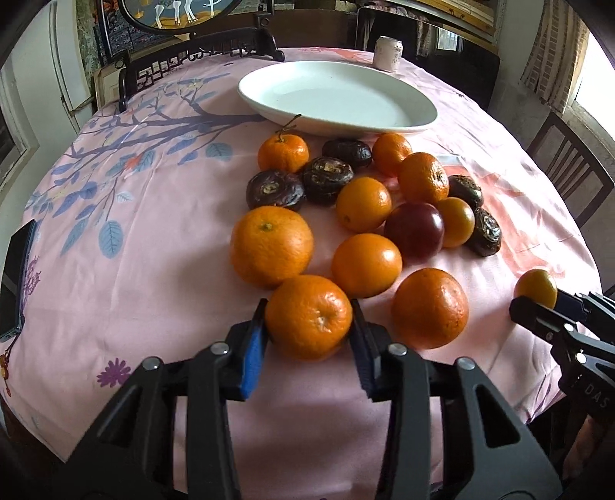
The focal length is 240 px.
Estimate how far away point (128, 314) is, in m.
0.12
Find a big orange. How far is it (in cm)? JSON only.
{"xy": [430, 302], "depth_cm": 9.6}
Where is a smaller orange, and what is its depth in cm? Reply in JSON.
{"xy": [366, 264], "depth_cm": 11.5}
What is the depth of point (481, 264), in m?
0.15
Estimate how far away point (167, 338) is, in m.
0.11
